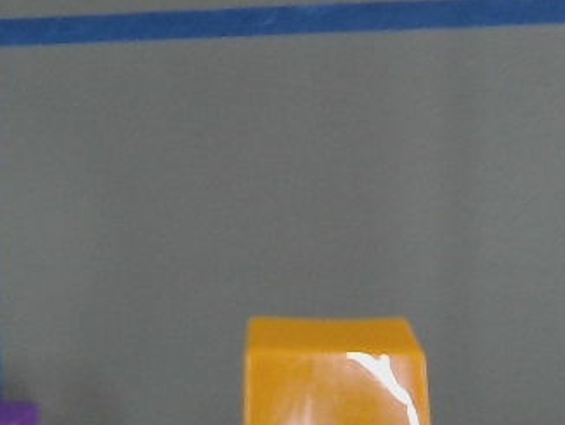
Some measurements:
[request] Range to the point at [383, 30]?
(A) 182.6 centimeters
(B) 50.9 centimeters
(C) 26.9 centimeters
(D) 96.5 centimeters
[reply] C
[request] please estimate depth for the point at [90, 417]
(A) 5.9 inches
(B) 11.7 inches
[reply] B
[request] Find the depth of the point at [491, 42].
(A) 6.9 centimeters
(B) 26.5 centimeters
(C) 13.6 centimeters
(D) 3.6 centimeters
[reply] B
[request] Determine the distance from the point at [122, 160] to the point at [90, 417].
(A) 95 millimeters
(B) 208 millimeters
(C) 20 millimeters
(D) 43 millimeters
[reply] A
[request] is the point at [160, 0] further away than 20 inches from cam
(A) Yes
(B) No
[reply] B
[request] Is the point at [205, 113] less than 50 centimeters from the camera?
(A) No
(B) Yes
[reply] B
